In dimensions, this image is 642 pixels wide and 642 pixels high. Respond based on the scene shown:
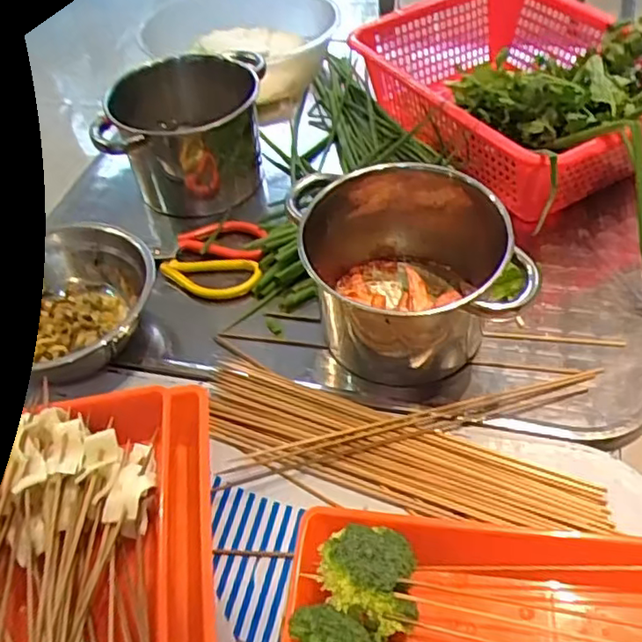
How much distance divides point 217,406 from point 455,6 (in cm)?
68.1

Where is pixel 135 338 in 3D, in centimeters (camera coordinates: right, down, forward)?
(-20.1, 1.9, 69.6)

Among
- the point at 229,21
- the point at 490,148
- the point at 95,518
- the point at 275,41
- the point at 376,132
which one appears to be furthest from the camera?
the point at 229,21

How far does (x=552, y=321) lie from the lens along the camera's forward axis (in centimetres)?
62.6

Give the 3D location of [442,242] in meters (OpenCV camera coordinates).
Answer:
(0.128, -0.083, 0.676)

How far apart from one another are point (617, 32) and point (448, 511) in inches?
24.05

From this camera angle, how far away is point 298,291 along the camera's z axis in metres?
0.668

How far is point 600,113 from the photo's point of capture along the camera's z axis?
2.270 ft

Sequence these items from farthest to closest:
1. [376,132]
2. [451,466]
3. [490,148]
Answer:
[376,132] → [490,148] → [451,466]

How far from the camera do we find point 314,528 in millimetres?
447

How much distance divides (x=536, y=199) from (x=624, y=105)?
15.6cm

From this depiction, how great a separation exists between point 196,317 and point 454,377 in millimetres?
286

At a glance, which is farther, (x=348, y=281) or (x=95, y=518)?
(x=348, y=281)

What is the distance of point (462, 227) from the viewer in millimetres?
684

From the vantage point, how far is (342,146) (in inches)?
33.37

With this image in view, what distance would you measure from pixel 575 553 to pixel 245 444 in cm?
27.2

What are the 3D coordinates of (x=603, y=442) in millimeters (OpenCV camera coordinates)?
(239, 103, 543)

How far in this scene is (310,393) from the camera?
582 mm

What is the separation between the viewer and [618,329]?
0.615 meters

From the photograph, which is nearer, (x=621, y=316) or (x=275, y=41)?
(x=621, y=316)

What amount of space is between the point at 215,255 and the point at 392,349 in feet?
0.797

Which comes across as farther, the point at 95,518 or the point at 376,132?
the point at 376,132

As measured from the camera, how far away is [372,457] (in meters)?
0.533
